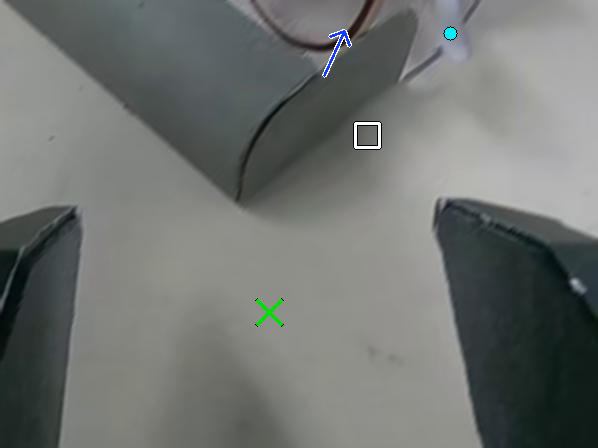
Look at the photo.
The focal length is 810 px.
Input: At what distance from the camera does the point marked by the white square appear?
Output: I'd estimate 17.2 centimeters.
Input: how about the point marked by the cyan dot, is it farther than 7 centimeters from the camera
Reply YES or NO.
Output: YES
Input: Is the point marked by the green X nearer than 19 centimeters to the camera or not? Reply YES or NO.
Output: YES
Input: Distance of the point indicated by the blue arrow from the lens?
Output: It's about 17.0 centimeters away.
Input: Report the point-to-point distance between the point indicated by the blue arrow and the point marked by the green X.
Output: Roughly 6.4 centimeters.
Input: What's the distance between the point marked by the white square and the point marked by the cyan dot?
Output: 2.9 centimeters or so.
